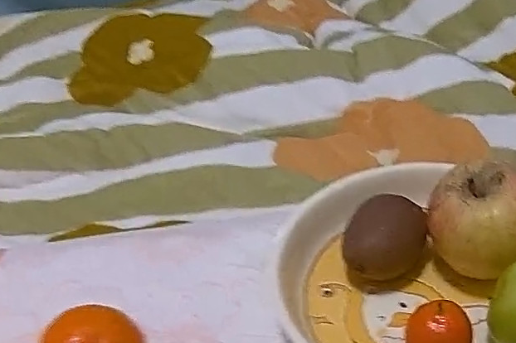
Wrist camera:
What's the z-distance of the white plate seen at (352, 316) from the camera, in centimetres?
about 36.6 centimetres
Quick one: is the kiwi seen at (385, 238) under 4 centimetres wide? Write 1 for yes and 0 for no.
0
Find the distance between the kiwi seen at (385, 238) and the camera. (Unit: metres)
about 0.368 metres
